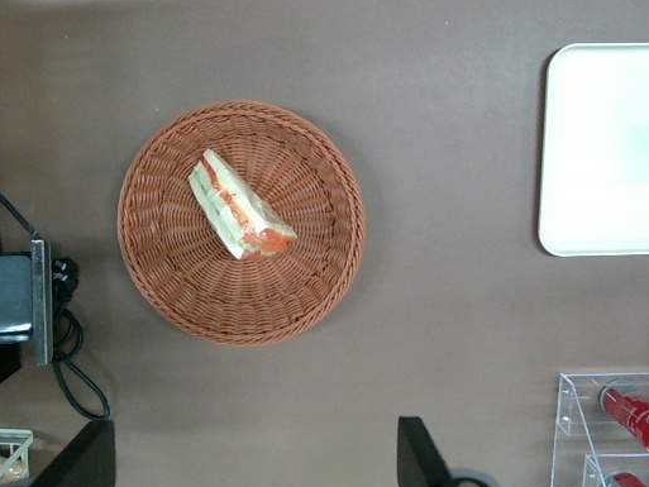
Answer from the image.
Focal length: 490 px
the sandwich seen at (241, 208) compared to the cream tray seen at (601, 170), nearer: The sandwich
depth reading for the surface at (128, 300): 66 cm
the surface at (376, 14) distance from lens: 58 cm
